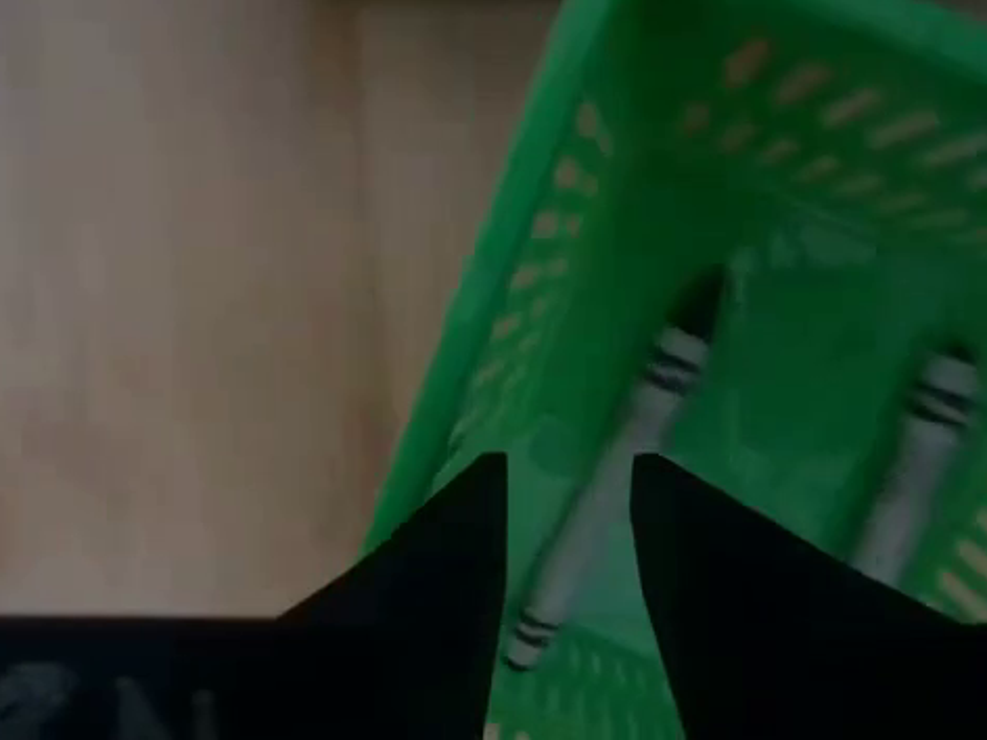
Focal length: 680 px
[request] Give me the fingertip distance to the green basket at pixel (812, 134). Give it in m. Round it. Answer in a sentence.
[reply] The distance from the fingertips to the green basket at pixel (812, 134) is 0.07 metres.
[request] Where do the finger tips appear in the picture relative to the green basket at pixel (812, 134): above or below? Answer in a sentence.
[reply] The finger tips appear below the green basket at pixel (812, 134) in the picture.
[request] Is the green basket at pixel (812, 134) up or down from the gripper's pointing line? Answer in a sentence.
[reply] In the gripper's frame, pointing straight at the green basket at pixel (812, 134) requires the gripper to move up.
